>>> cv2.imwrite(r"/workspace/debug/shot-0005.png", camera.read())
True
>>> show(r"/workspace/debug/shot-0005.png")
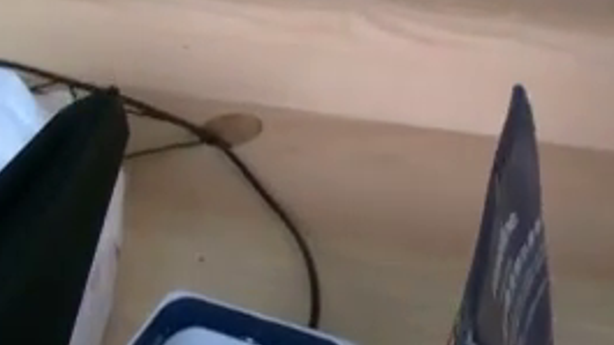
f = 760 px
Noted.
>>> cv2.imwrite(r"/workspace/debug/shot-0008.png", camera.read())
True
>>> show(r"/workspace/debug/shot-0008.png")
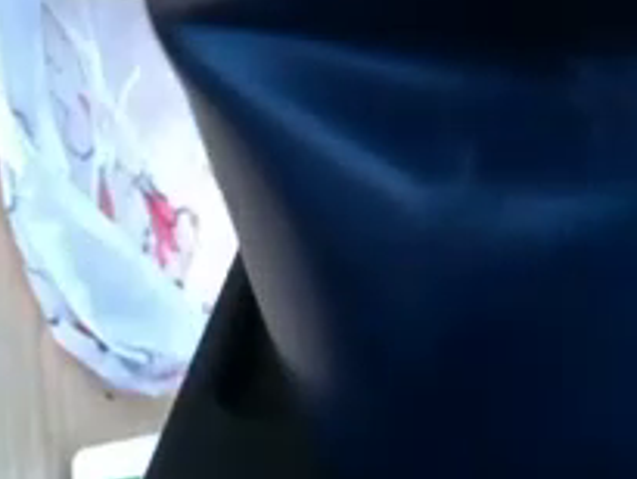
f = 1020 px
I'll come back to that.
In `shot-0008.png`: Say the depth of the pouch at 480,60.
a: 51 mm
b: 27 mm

a

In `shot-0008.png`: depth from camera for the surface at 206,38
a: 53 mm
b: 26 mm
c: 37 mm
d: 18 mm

a

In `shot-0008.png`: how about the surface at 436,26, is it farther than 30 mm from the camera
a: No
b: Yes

b

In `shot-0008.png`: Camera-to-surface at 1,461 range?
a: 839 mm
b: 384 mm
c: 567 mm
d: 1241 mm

b

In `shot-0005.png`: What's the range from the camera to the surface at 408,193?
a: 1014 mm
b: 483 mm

b

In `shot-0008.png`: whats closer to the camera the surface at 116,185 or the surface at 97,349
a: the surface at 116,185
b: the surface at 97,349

b

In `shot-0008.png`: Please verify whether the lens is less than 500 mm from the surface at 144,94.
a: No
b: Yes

a

